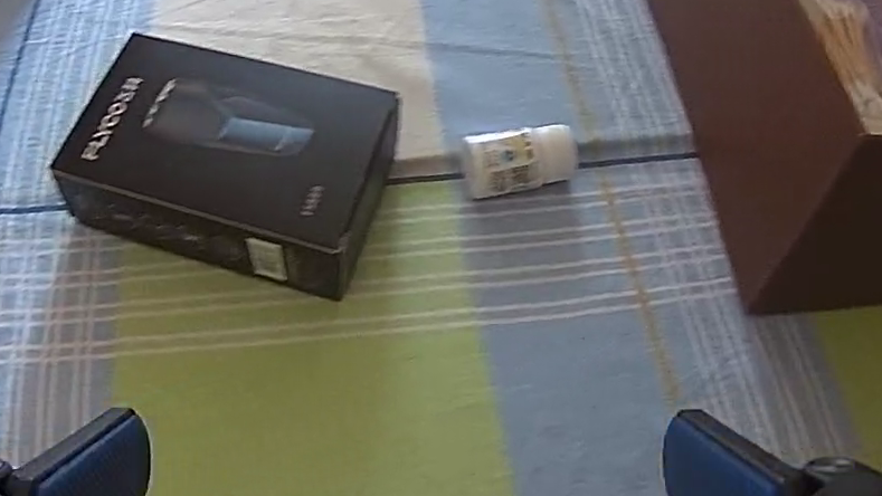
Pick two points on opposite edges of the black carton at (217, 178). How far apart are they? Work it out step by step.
Physical span ≈ 8.6 cm
Edges: (194, 258), (253, 60)
Span in pixels = √((253 - 194)² + (258 - 60)²) = 207 px
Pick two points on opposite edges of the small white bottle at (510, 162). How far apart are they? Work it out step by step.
Physical span ≈ 5.3 cm
Edges: (460, 170), (578, 153)
Span in pixels = √((578 - 460)² + (170 - 153)²) = 119 px
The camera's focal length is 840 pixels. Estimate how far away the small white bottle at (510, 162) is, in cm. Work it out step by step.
Depth = focal length · physical span / span in pixels = 840 · 5.3 / 119 = 37.4 cm
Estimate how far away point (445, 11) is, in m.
0.430
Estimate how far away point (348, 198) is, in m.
0.309
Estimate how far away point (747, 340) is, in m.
0.326
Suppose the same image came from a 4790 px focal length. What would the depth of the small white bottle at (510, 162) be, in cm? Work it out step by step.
Depth = focal length · physical span / span in pixels = 4790 · 5.3 / 119 = 213.3 cm
